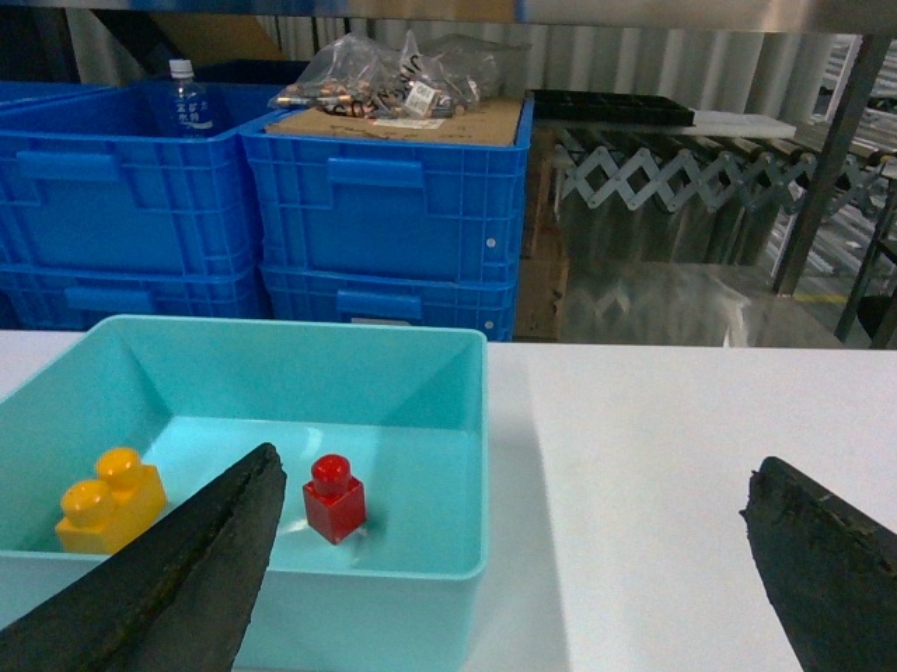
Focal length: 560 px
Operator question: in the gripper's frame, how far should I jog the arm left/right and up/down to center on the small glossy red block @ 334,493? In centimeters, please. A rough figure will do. Left by 9 cm, then down by 20 cm.
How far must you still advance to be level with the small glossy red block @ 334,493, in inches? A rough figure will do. 8 in.
